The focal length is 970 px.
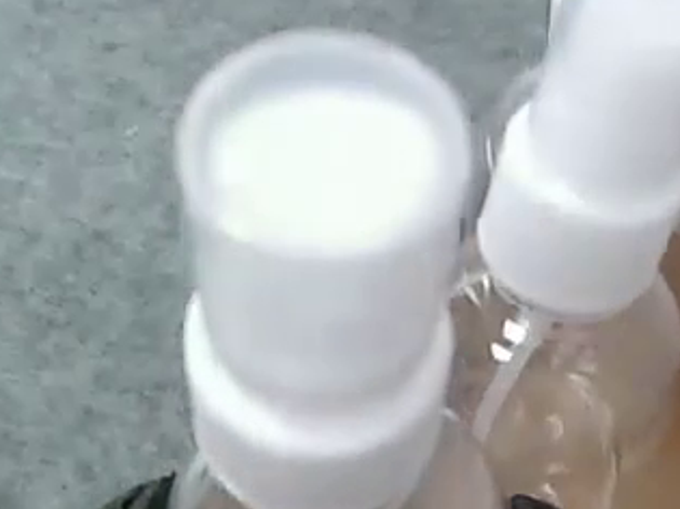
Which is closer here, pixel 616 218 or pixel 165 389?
pixel 616 218

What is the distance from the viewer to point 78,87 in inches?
13.91

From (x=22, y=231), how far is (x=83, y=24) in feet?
0.368

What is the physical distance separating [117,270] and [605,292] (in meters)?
0.185

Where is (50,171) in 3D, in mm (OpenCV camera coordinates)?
(-93, -27, 321)

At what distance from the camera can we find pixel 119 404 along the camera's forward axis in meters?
0.258

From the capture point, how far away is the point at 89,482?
241 mm

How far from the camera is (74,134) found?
0.334 meters

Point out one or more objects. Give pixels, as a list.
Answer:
- held bottle (318, 410)

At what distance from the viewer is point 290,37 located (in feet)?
1.241

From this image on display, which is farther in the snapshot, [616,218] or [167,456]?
[167,456]

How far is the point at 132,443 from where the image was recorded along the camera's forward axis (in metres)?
0.249

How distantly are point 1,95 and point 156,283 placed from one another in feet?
0.354

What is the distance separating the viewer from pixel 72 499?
0.238 meters

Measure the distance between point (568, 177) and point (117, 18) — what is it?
294 mm

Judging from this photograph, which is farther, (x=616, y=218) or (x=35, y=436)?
(x=35, y=436)

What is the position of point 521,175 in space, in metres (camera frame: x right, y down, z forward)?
(0.025, -0.011, 0.132)

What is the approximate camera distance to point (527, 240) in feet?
0.443
